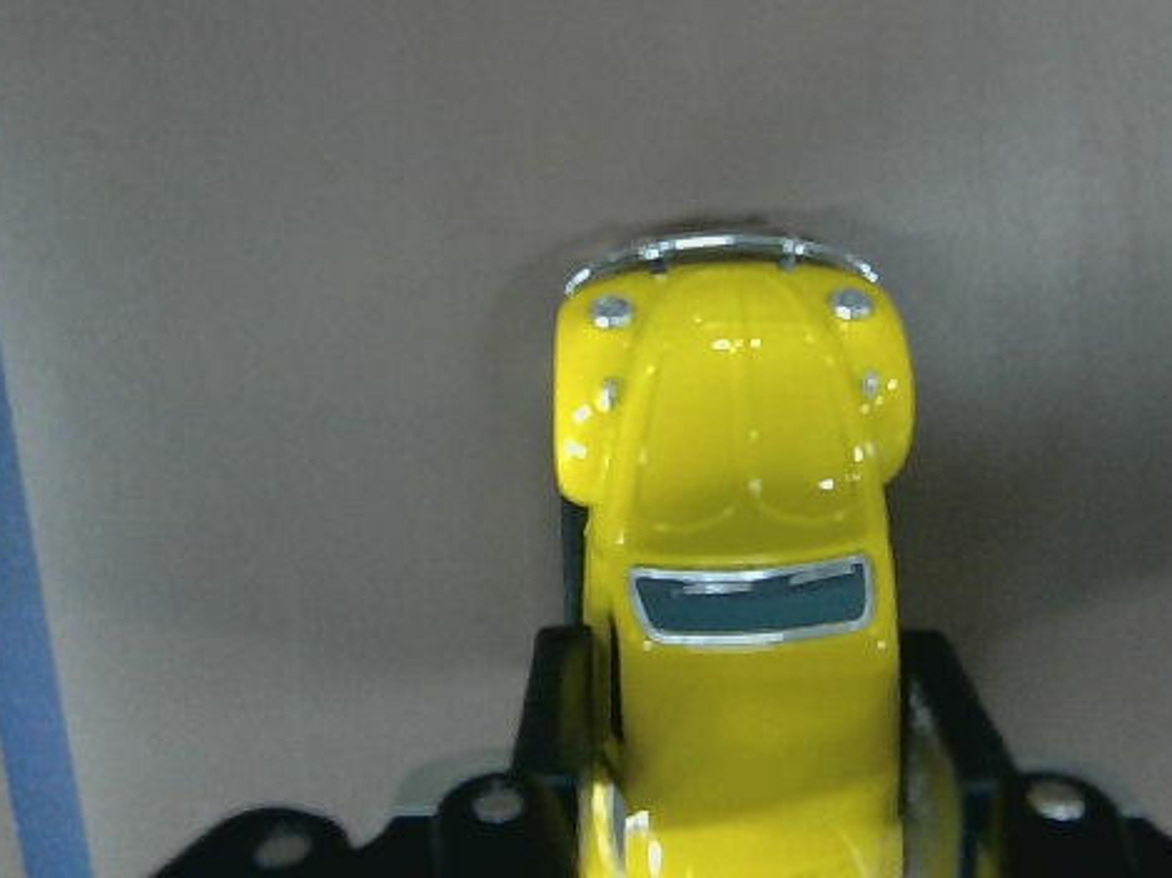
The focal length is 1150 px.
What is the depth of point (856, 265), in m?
0.170
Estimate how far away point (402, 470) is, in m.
0.172
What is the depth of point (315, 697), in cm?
17.6
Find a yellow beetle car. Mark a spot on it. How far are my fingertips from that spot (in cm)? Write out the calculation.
Where the fingertips would meet: pixel (739, 697), depth: about 16.0 cm
Yellow beetle car: pixel (734, 385), depth: about 14.7 cm
Forward = object depth - fingertip depth = 14.7 - 16.0 = -1.3 cm
Right of the fingertips: about -0.2 cm
Down from the fingertips: about -4.5 cm
Total distance = sqrt(forward^2 + right^2 + down^2) = sqrt((-1.3)^2 + (-0.2)^2 + (-4.5)^2) = 4.7 cm
